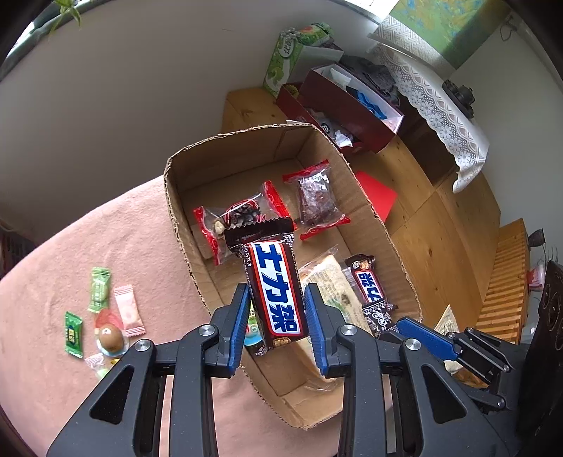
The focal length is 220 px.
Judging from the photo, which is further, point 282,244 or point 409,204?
point 409,204

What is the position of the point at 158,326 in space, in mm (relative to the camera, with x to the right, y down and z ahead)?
(-114, 89, 171)

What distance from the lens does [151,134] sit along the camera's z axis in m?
0.588

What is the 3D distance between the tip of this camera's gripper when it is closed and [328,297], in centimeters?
7.5

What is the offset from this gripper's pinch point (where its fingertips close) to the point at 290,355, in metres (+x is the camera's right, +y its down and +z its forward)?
(0.013, 0.086, 0.060)

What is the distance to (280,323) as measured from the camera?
0.109 metres

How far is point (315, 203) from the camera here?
212 millimetres

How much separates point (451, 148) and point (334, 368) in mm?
990

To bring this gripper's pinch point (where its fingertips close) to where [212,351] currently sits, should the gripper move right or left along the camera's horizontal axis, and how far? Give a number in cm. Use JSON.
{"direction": "left", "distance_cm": 2.4}

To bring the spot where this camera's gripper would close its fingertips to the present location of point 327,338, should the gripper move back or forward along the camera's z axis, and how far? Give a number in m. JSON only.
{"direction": "back", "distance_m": 0.056}

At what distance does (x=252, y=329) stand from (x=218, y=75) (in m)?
0.703

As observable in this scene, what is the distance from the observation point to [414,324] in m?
0.131

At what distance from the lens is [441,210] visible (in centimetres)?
77.1

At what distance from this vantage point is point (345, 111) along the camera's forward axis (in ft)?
1.752

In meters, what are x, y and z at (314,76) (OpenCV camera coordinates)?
(0.104, -0.448, 0.491)

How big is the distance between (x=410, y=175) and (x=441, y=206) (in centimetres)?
23.5

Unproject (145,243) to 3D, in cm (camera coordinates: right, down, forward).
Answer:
(-13.3, 0.9, 19.1)

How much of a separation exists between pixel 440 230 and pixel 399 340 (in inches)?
33.65

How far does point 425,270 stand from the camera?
0.621 metres

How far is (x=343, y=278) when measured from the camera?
0.195m

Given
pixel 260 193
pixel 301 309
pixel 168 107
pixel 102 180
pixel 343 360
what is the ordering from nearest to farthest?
pixel 343 360, pixel 301 309, pixel 260 193, pixel 168 107, pixel 102 180

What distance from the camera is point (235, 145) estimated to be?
19.7cm

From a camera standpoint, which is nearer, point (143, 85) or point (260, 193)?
point (260, 193)

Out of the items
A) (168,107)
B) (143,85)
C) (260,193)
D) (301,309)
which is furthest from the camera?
(168,107)

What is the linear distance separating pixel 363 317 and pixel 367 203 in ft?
0.373

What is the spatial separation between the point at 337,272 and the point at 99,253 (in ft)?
0.804

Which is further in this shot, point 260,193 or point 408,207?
point 408,207
